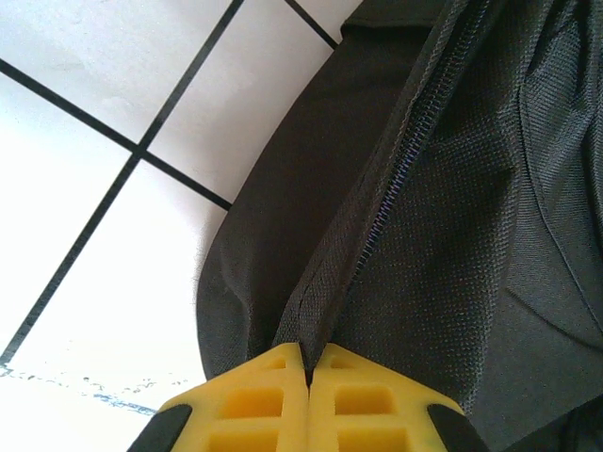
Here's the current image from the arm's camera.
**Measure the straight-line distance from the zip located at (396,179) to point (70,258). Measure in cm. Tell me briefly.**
It's about 13 centimeters.

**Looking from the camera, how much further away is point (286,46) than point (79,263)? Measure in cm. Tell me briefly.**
by 3 centimeters

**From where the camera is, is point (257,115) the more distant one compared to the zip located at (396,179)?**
yes

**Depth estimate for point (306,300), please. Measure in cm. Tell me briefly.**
I'd say 10 centimeters.

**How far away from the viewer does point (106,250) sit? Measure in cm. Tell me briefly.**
Estimated at 15 centimeters.

